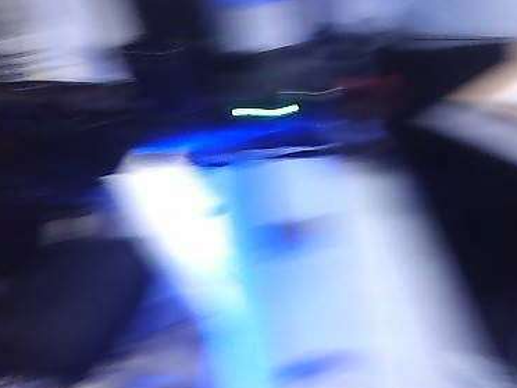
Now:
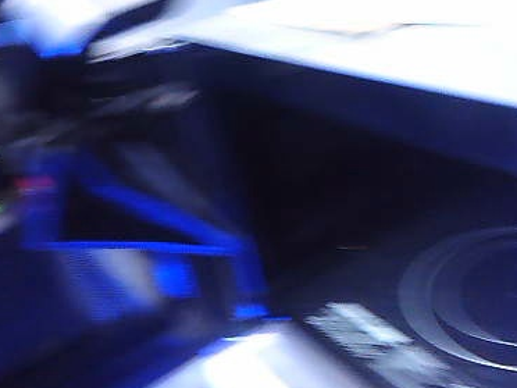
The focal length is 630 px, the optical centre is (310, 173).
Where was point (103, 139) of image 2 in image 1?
moved
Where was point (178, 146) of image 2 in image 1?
moved
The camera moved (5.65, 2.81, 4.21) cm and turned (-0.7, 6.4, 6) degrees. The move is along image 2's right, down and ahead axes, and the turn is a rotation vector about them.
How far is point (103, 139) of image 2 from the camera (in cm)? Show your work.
Match in image 1: it moved, so can't triangulate
Depth by eye ≈ 27.2 cm
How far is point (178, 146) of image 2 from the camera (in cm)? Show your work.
Match in image 1: it moved, so can't triangulate
Depth by eye ≈ 30.4 cm
